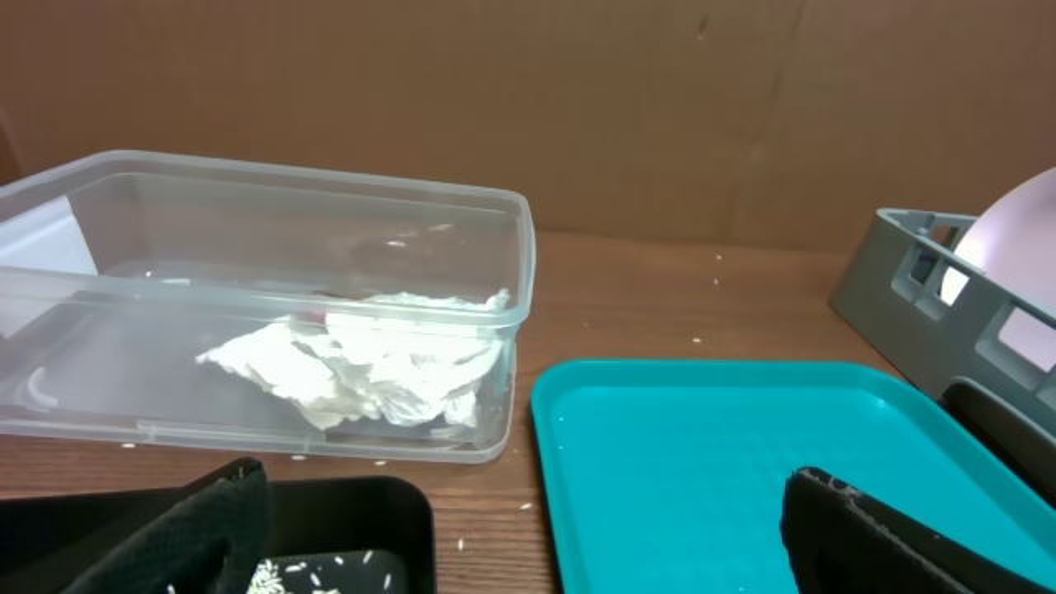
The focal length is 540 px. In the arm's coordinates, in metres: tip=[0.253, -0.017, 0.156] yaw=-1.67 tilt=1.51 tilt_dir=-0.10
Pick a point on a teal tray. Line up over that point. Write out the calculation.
Teal tray: pixel (677, 438)
Going straight down, the gripper lands: below the picture
Gap right in the picture ≈ 0.118 m
Gap up in the picture ≈ 0.193 m
Picture right, in the arm's axes = (cos(yaw), sin(yaw)) = (cos(-1.67), sin(-1.67)) = (-0.099, -0.995)
Picture up, in the arm's axes = (-sin(yaw), cos(yaw)) = (0.995, -0.099)
Move = gap right × picture right + gap up × picture up = 0.118 × (-0.099, -0.995) + 0.193 × (0.995, -0.099) = (0.180, -0.137) m
Target = tip + move = (0.253, -0.017) + (0.180, -0.137) = (0.433, -0.154) m
Distance to move = √(0.180² + (-0.137)²) = 0.226 m
Already lined up (within 0.02 m)? 0.226 ≥ 0.02, so no
